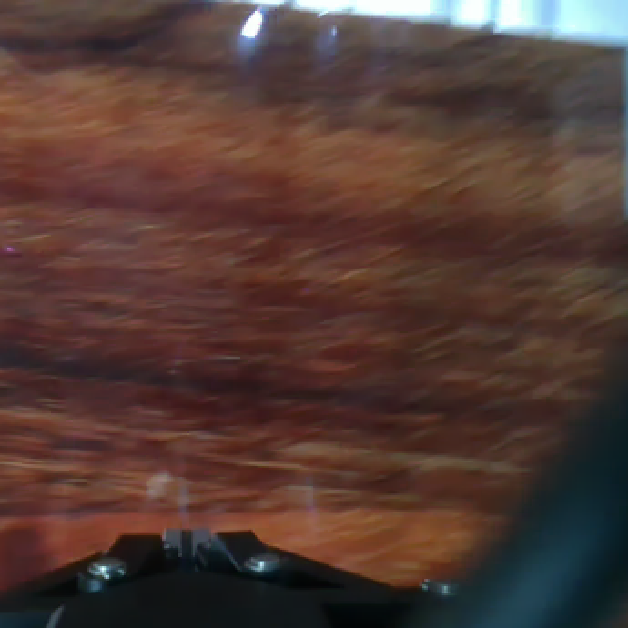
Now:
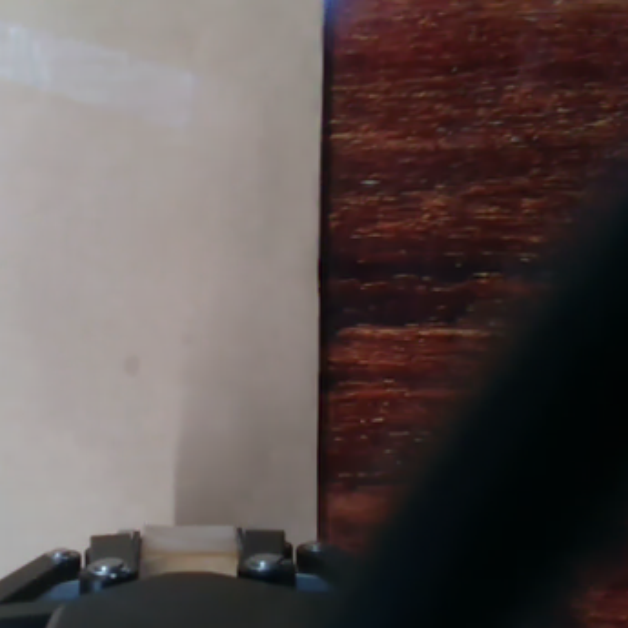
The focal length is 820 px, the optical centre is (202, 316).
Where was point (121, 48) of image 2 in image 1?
out of view
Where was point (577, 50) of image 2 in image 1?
[26, 170]
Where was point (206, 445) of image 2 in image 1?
out of view
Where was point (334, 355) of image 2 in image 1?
out of view
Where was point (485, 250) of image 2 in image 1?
out of view
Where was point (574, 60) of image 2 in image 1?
[23, 179]
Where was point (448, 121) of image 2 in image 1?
out of view
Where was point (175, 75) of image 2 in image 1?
out of view
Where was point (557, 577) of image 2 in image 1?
out of view
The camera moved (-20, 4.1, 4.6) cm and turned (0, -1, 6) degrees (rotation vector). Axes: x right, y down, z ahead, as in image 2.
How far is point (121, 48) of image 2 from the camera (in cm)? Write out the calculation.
Same point in image 1: out of view, so can't triangulate
Depth ~ 28.3 cm
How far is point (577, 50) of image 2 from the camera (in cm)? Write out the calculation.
Same point in image 1: (26, 170)
Lens distortion: small
Without the rotation = (26, 170) rotated by (0, 1, -6) degrees = (27, 189)
Shift in x = 27 - 577 = -550 px
Pixels from centre = 27 - 202 = -175 px
Depth = (focal length * move right - pixels from centre * move ahead) / shift = (820 * (-20) - (-175) * 4.6) / (-550) = (-16400 - (-805)) / (-550) = -15595 / (-550) = 28.4 cm
